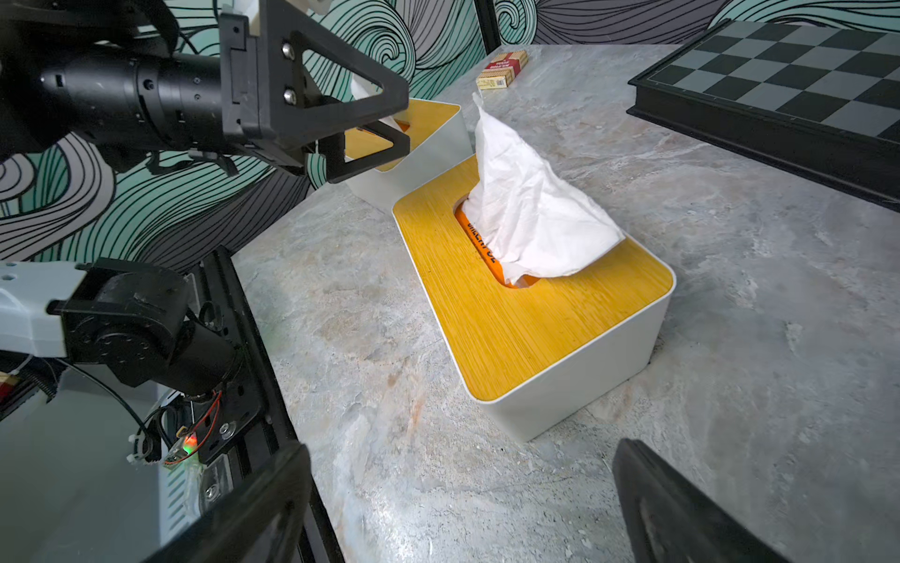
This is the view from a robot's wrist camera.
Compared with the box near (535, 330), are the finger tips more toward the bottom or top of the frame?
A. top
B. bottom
B
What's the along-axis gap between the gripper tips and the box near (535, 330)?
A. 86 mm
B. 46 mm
A
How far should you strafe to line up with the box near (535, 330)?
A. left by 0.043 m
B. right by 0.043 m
B
